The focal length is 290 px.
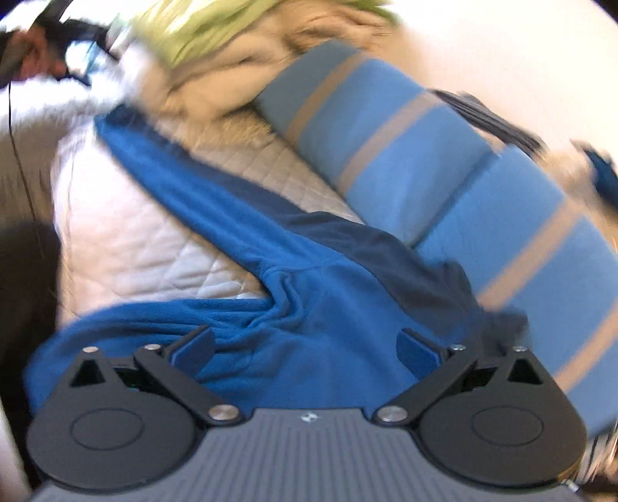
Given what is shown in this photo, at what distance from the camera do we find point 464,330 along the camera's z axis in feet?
1.217

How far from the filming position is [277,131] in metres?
0.723

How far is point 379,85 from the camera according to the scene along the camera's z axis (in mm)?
554

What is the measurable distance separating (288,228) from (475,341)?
0.331 m

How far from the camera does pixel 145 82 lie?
51.6 centimetres

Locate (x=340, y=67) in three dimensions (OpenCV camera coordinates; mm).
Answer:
(79, -495, 601)

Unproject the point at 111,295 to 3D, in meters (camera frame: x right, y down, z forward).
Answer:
(-0.217, 0.036, 0.258)

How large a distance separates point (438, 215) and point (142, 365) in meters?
0.549

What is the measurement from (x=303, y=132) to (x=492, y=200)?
1.535 ft

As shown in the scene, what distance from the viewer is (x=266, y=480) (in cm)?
3.8

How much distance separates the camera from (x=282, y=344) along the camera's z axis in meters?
0.281

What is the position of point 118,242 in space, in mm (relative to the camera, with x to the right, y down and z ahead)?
(-244, -26, 309)

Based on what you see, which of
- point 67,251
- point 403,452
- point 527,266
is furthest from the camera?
point 527,266

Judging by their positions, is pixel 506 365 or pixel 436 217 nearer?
pixel 506 365

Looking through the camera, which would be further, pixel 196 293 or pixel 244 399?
pixel 196 293

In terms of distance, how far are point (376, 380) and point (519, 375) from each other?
0.256 meters

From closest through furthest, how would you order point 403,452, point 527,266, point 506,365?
point 403,452 < point 506,365 < point 527,266

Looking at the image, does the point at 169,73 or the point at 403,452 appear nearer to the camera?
the point at 403,452

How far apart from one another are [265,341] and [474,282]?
1.234ft

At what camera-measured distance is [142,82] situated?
1.694 feet

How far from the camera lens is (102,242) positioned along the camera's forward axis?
0.298 metres

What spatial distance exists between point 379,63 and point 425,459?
76.7cm

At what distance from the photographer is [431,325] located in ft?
1.239
